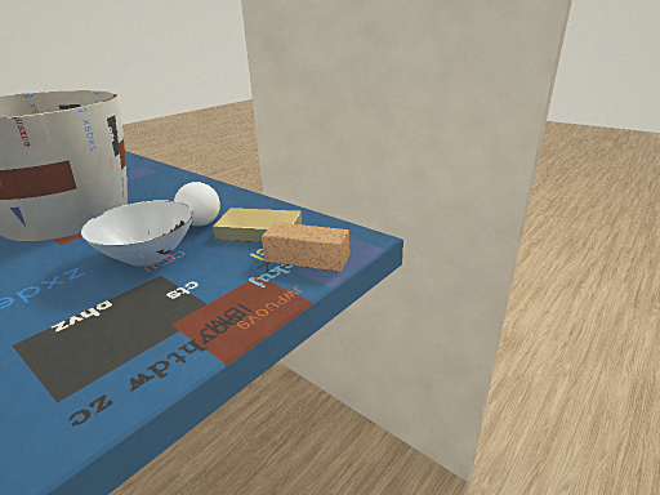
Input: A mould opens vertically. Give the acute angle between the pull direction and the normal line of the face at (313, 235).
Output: 2 deg
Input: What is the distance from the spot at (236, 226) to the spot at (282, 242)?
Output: 6.5 centimetres
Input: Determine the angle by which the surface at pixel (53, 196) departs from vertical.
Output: 10 deg
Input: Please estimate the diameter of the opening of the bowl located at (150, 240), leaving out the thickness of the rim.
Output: 8.4 centimetres
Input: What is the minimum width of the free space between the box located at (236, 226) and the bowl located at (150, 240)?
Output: 2.3 centimetres
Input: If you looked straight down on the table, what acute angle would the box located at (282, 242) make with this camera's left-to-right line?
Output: 17 deg
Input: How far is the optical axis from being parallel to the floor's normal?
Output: 61 deg
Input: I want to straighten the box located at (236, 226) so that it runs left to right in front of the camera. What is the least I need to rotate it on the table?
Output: 10 deg
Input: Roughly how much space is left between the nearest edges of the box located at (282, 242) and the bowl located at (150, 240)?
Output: 6.2 centimetres
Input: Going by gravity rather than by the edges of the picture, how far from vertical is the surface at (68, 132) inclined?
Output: 6 deg
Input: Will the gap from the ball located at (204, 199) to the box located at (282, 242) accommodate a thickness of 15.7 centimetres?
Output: No
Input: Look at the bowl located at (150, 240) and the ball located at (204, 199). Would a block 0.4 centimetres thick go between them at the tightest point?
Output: Yes
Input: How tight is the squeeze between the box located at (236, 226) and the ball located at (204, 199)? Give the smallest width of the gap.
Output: 0.8 centimetres
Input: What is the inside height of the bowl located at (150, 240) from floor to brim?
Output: 2.9 centimetres
